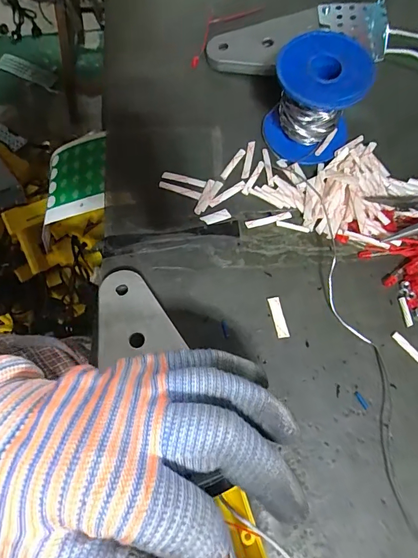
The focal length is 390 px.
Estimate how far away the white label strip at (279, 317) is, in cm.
25.5
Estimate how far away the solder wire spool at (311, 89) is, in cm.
28.0
